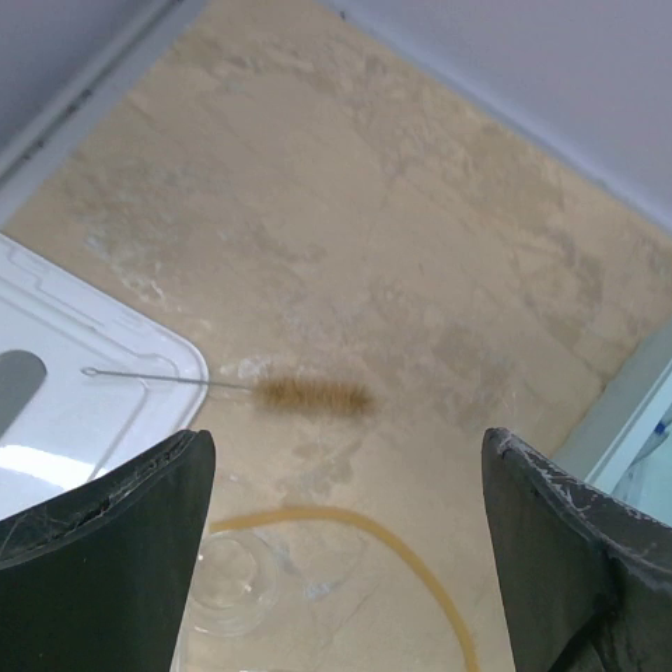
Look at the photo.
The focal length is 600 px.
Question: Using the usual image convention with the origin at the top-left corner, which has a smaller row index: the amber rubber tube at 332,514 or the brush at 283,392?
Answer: the brush

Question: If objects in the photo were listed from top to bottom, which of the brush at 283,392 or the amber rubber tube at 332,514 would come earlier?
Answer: the brush

